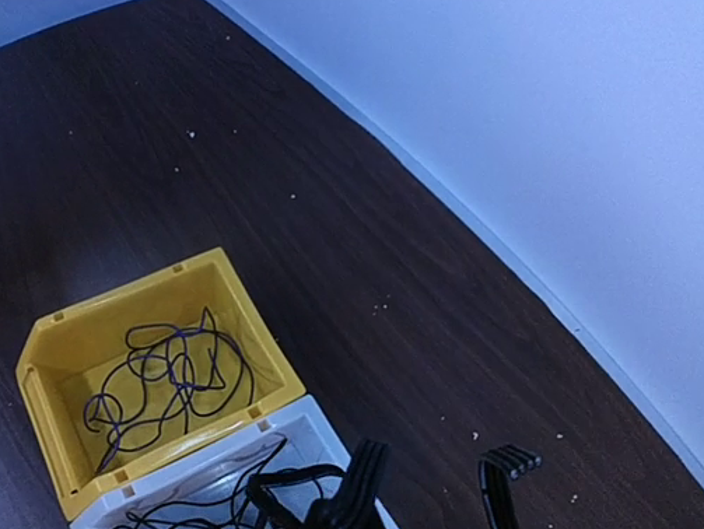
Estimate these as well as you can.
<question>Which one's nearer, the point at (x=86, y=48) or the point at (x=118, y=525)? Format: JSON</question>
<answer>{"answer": "point at (x=118, y=525)"}</answer>
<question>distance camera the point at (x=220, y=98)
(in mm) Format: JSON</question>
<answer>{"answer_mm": 527}</answer>
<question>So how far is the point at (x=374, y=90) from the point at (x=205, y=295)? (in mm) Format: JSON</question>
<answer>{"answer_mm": 342}</answer>
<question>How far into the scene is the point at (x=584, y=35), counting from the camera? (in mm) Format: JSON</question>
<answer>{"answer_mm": 329}</answer>
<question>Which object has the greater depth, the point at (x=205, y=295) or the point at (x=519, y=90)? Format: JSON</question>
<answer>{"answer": "point at (x=519, y=90)"}</answer>
